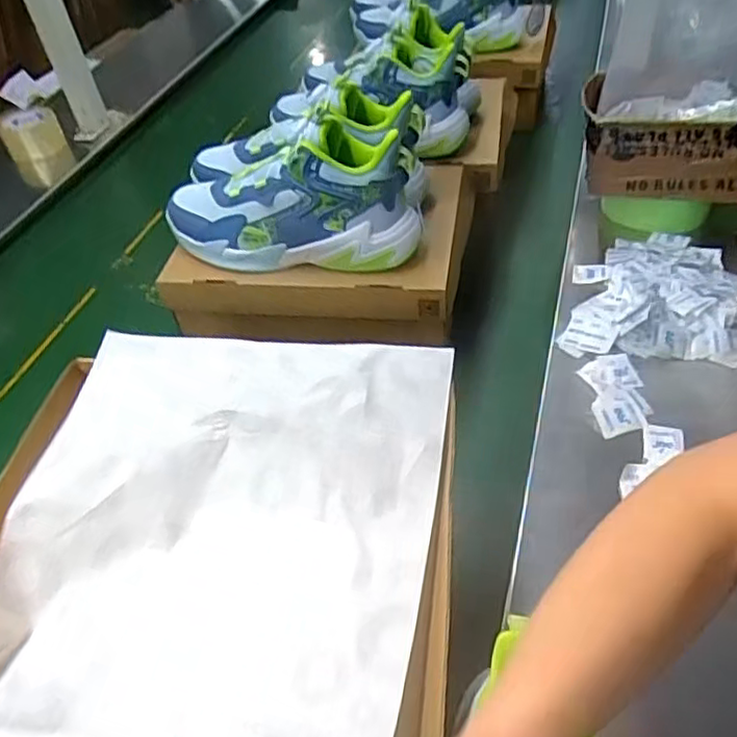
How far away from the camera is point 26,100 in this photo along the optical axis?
1.661 meters

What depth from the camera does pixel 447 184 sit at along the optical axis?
82.8cm

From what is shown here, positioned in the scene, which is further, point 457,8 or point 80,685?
point 457,8

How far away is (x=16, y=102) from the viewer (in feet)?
5.424

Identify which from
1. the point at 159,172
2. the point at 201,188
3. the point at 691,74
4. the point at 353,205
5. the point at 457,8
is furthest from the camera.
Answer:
the point at 159,172

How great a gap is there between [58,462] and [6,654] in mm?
127

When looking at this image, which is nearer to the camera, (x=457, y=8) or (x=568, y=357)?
(x=568, y=357)

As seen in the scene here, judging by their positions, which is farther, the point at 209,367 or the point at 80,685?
the point at 209,367

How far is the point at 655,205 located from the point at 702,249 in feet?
0.268

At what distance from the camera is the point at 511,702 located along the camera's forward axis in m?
0.287

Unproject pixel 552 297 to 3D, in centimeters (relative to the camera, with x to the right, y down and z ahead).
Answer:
(24.6, -9.5, 89.2)

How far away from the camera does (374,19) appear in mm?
1151

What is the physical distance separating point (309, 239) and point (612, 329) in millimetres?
339

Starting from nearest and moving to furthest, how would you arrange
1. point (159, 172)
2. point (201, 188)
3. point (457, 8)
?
point (201, 188), point (457, 8), point (159, 172)

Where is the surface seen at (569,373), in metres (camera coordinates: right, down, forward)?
(0.215, 0.005, 0.712)

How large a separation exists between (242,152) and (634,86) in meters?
0.504

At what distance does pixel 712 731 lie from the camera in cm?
48.2

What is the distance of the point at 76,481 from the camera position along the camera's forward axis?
47.4cm

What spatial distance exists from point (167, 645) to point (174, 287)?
0.409m

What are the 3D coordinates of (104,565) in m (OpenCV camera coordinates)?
(-0.185, 0.138, 0.467)

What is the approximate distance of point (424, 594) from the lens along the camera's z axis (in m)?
0.438

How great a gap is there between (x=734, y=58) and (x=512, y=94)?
34.5 centimetres

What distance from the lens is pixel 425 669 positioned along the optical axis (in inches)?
16.48
